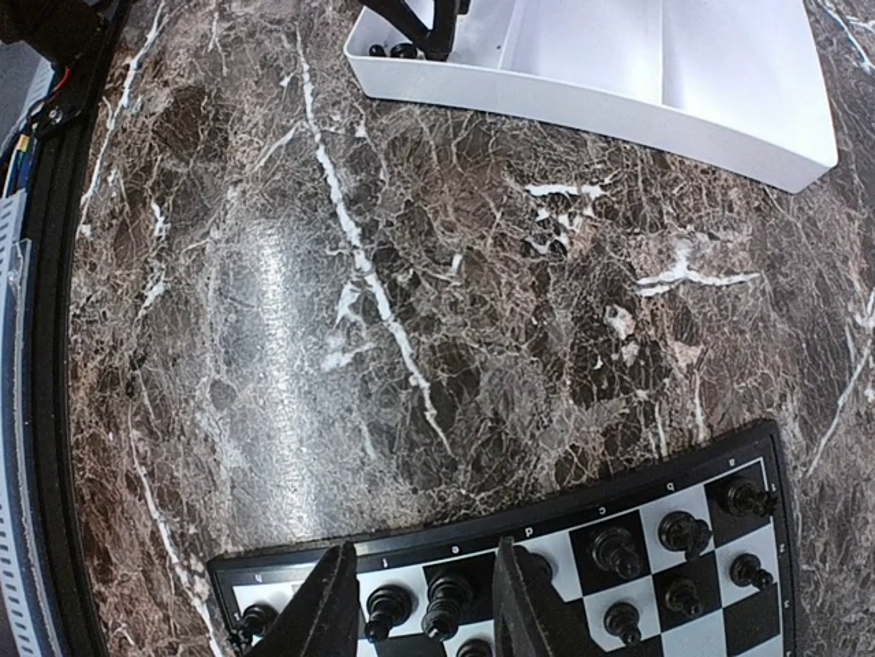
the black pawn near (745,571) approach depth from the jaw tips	1.2 inches
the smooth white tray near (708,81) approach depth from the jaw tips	7.7 inches
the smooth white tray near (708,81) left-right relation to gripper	right
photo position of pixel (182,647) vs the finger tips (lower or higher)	lower
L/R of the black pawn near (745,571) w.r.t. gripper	right
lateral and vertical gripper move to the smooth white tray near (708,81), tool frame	right: 6.6 inches, up: 5.0 inches
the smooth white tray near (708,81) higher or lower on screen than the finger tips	higher
